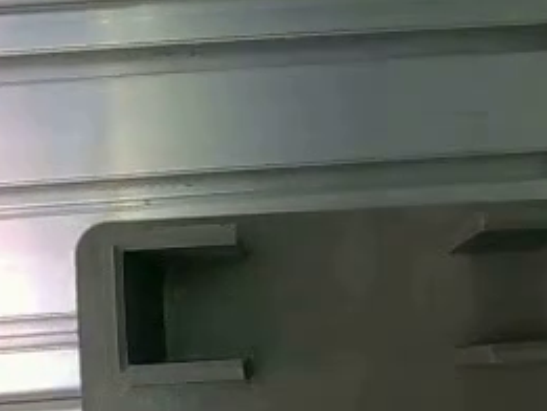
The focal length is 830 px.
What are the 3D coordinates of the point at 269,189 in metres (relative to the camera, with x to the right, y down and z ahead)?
(-0.001, -0.004, 0.254)

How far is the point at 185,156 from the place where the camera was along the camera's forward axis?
25.3 cm

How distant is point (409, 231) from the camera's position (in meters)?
0.243

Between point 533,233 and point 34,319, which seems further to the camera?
point 34,319

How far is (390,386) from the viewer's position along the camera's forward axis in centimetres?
23.5

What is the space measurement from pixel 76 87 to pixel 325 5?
79 millimetres

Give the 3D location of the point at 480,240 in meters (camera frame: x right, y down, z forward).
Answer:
(0.055, 0.009, 0.222)

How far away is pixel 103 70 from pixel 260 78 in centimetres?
4.7

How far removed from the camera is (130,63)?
10.22 inches

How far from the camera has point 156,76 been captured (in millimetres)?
258

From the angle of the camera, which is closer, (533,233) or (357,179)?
(533,233)

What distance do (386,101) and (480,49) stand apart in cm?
3.4

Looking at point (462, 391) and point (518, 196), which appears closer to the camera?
point (462, 391)

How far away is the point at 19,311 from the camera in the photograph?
0.243m

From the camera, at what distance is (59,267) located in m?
0.245

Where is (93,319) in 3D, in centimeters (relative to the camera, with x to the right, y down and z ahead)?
(-5.2, 3.3, 23.8)

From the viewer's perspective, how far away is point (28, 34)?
0.853 feet

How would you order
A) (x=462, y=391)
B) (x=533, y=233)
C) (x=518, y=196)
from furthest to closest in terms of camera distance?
(x=518, y=196) > (x=462, y=391) > (x=533, y=233)

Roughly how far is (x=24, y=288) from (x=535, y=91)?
165 mm

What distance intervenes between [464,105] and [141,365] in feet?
0.412

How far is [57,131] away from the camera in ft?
0.834

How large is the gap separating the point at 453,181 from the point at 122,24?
4.36 inches

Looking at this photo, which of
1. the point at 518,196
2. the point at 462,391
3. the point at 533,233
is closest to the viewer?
the point at 533,233
